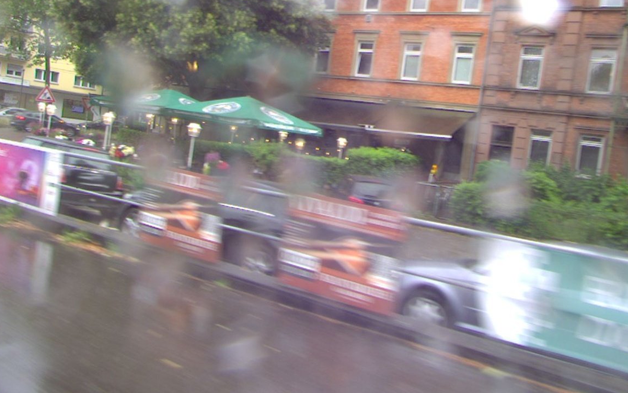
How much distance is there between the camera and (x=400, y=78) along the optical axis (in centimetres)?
2760

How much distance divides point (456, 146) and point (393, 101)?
153 inches

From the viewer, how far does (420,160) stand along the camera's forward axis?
24.5 m

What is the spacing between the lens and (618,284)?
139 inches

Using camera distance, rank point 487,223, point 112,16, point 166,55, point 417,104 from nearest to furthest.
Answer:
point 487,223 < point 166,55 < point 112,16 < point 417,104

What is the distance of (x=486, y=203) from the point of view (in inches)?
714

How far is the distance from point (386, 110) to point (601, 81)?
11501 mm

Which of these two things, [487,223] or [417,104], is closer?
[487,223]

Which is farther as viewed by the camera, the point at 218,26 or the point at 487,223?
the point at 218,26

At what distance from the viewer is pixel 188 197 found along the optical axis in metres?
5.80

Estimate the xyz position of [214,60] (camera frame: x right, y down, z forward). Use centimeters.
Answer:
(-466, -620, 2561)

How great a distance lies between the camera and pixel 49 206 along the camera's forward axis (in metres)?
7.22

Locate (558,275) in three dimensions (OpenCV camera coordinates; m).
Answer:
(1.73, 0.54, 3.73)

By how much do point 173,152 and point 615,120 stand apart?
1836cm

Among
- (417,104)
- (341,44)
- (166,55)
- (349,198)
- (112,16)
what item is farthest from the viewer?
(341,44)

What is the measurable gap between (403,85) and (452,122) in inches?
158

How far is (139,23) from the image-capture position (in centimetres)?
2237

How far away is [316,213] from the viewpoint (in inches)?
191

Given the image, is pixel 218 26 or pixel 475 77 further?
pixel 475 77

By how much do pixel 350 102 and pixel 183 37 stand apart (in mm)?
9998

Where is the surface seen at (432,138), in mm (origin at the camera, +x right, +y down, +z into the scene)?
(5228, -2434, 23278)

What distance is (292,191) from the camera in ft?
47.0

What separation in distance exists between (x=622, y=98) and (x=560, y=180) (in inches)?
164
